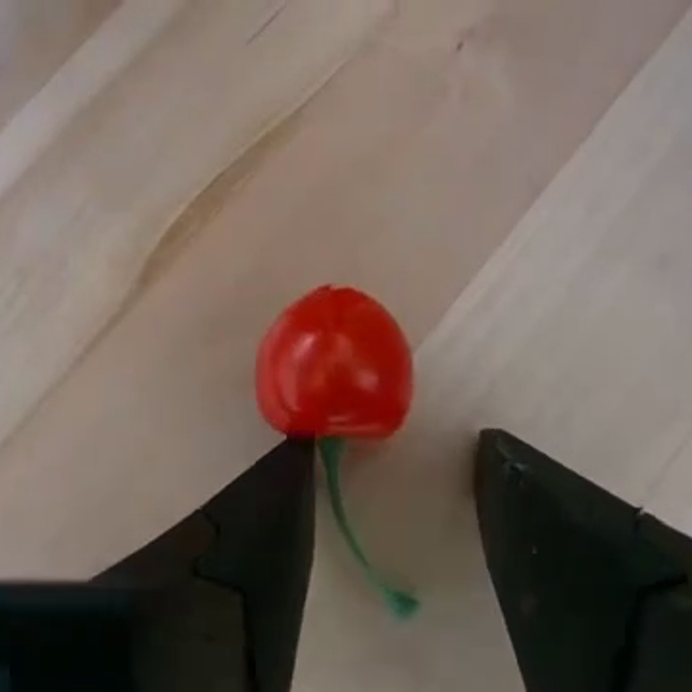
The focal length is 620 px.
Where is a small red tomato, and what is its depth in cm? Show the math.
Location: (331, 352)
Opposite edges: (258, 359), (410, 363)
Apparent span = √((410 - 258)² + (363 - 359)²) = 152 px
Actual span ≈ 2.2 cm
Depth = focal length × actual span / apparent span = 620 × 2.2 / 152 = 9.0 cm
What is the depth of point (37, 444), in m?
0.10
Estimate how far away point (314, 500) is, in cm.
9.4
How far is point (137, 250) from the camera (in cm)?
10.6
